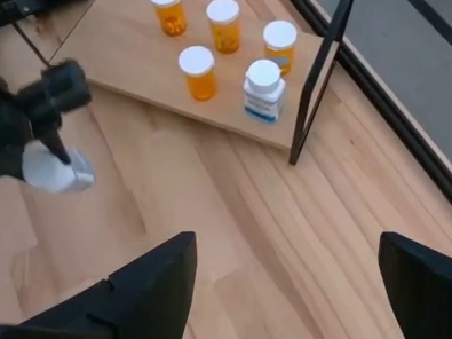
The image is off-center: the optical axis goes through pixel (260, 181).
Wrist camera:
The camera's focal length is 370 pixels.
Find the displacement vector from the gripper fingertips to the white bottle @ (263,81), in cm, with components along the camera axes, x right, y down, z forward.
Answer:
[-0.1, -13.7, 33.5]
